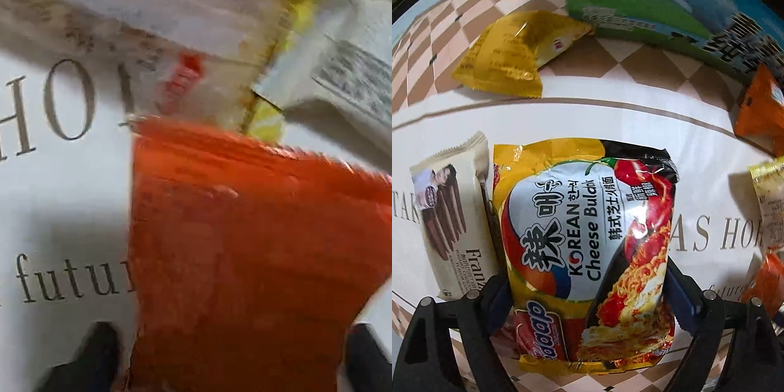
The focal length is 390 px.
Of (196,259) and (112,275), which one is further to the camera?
(112,275)

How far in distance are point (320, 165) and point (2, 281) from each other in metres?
0.100

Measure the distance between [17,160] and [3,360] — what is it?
0.231ft

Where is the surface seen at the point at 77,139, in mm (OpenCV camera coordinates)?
(-32, -15, 101)

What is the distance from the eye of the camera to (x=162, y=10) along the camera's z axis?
0.287ft

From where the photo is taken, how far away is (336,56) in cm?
8.1

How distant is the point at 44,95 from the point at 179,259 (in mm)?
59

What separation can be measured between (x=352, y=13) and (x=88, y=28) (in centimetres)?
6.5

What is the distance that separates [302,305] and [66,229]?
2.61 inches

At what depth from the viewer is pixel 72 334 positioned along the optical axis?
0.111 m

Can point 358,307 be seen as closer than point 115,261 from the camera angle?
Yes

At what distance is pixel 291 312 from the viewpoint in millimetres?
78

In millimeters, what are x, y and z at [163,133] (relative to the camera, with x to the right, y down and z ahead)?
(-7, -13, 79)

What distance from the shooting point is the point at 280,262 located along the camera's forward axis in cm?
7.6

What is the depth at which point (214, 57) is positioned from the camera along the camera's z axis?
88 mm

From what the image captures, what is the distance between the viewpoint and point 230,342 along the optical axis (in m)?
0.084

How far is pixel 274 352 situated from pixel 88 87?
0.080 meters

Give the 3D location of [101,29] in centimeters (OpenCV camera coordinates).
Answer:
(-2.5, -4.3, 9.2)

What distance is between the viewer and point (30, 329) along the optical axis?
0.371ft

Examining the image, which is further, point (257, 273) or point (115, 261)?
point (115, 261)

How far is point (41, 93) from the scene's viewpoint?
0.329 feet
